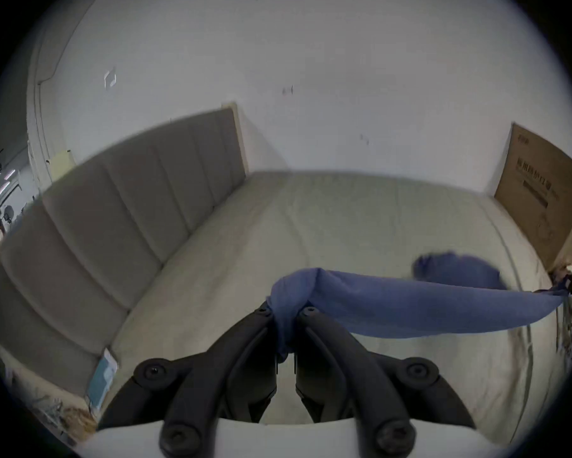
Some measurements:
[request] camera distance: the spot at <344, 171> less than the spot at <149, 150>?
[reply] No.
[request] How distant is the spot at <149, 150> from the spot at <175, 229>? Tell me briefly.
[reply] Somewhere around 241 mm.
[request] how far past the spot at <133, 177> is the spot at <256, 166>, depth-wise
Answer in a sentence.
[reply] My estimate is 587 mm.
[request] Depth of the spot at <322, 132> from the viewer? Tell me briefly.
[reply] Roughly 720 mm from the viewpoint.
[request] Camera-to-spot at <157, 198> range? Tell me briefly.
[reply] 403 mm.
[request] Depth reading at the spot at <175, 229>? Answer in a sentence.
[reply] Its depth is about 478 mm.
